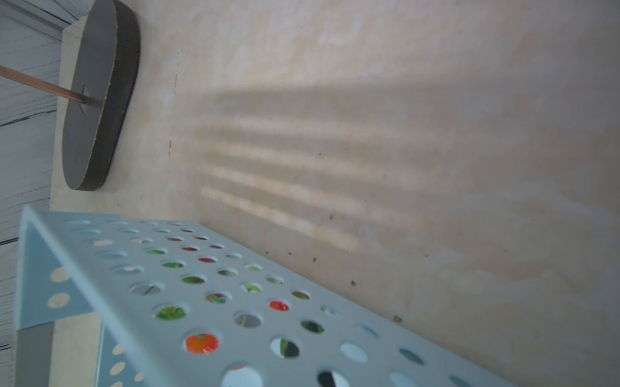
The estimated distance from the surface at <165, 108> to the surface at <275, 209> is 157 millimetres.
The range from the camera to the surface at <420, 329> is 88 millimetres.
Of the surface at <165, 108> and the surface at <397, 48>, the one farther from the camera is the surface at <165, 108>.
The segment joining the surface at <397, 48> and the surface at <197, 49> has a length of 160 millimetres.
